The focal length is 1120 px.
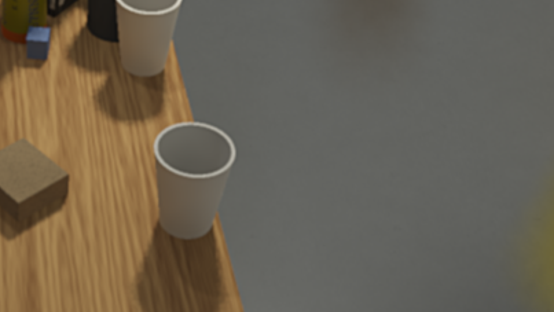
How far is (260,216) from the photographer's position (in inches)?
84.87

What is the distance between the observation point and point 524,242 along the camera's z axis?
220.8 cm

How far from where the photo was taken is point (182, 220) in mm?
1120

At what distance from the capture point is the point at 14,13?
1312mm

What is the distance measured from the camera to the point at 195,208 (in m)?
1.105

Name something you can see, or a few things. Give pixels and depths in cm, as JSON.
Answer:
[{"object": "cup", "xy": [191, 193], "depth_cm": 108.6}, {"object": "block", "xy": [37, 43], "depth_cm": 130.8}]

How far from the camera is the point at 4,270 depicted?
1075mm

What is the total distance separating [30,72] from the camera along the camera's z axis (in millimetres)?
1304

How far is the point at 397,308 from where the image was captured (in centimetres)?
203.5
